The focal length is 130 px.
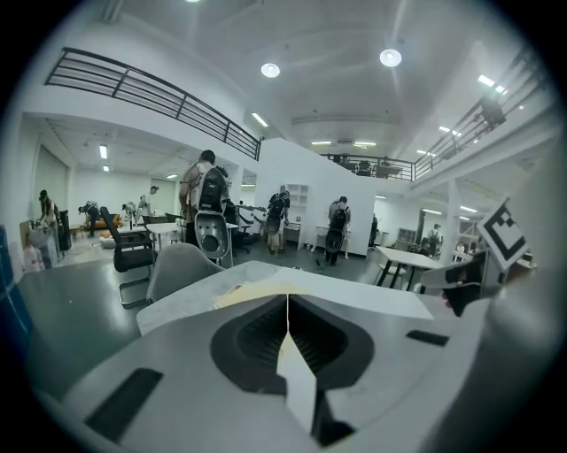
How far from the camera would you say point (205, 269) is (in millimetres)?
806

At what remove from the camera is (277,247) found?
3431 mm

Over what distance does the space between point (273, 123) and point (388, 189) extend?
5.978 m

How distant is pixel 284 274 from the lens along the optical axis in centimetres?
67.8

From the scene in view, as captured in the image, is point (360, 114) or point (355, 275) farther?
point (360, 114)

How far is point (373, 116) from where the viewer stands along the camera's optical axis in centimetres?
455.4

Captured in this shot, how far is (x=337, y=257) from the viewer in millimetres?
3461

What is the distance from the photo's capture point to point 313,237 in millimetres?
4142

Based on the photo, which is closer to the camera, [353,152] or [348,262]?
[348,262]

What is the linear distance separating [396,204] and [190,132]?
314.05 inches

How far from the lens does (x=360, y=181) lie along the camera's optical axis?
358.1 cm

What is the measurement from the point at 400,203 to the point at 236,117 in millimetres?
7623

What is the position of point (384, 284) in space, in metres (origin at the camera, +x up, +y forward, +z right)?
(-1.078, 2.079, 1.870)

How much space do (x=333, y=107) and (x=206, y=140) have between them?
5.778m

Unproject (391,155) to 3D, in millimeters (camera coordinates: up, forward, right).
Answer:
(4355, 6230, 6315)

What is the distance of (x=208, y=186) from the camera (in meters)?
1.213

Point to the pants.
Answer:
[252, 290]
